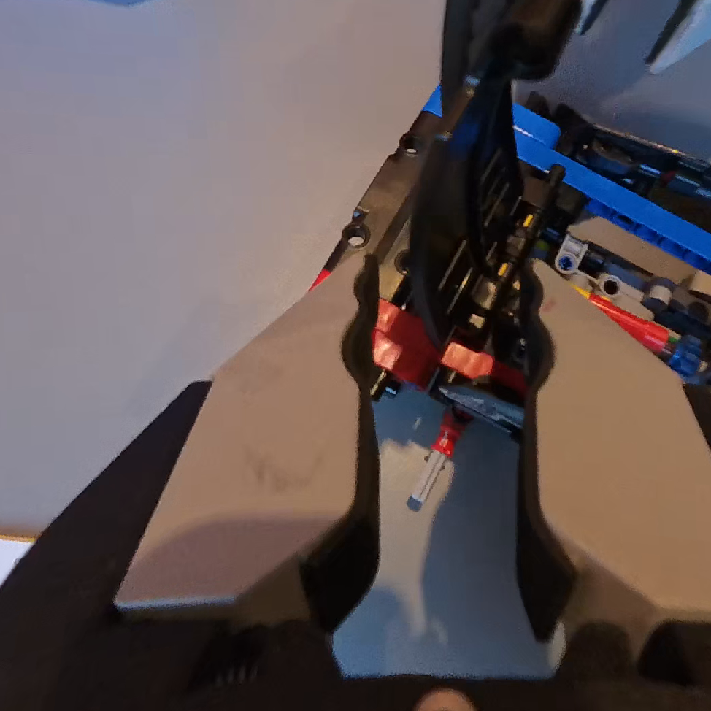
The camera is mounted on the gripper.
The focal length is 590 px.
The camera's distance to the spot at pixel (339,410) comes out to 91 millimeters.
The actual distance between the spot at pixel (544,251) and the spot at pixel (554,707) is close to 137 millimeters.
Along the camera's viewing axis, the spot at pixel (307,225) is 209 millimeters out.
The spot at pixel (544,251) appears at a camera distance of 167 millimeters.
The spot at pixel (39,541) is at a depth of 78 millimeters.
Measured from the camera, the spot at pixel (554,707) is 51 millimeters away.
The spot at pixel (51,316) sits 204 millimeters from the camera.
